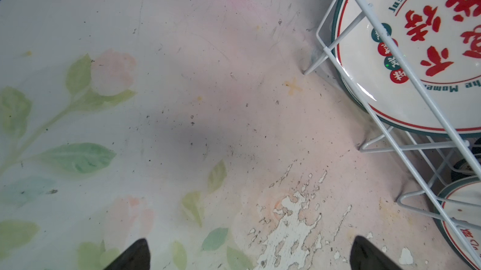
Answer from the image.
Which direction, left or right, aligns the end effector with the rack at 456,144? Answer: right
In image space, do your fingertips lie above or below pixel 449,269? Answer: above
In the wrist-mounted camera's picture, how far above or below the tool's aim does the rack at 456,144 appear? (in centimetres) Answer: up: 1.5cm
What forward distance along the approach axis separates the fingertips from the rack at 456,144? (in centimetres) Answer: 5.9cm
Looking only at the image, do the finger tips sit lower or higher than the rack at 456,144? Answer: lower
